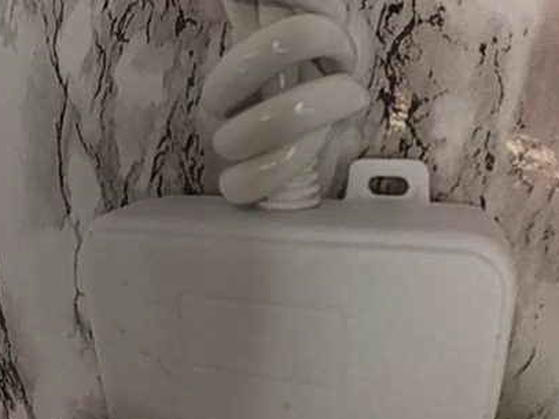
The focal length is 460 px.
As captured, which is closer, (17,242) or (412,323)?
(412,323)

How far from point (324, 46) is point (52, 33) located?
0.297 feet

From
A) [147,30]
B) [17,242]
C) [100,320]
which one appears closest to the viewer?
[100,320]

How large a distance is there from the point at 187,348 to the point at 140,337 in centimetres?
1.0

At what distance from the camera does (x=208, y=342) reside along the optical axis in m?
0.08

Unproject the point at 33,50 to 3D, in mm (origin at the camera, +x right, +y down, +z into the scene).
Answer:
(-73, -48, 120)

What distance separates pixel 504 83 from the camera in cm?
8.0

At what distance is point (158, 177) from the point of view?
0.363ft

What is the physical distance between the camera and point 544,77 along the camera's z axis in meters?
0.08

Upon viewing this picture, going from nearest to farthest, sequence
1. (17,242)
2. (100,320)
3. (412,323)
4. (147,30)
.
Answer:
(412,323), (100,320), (147,30), (17,242)

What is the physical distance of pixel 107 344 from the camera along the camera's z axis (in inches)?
3.37

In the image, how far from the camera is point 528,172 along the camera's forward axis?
8.1cm

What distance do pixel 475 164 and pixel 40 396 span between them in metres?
0.16

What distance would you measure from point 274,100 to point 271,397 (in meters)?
0.05

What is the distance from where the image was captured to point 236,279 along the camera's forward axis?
72 mm

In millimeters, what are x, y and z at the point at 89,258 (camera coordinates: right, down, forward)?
(-36, 9, 83)

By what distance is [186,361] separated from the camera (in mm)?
79

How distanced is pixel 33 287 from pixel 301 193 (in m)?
0.11

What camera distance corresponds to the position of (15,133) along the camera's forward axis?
5.03 inches

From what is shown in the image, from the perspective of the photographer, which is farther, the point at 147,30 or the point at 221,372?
the point at 147,30

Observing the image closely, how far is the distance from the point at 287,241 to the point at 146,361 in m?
0.04

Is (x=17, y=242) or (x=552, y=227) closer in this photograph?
(x=552, y=227)

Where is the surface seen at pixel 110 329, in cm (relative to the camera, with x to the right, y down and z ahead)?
(-3.3, 2.3, 8.4)
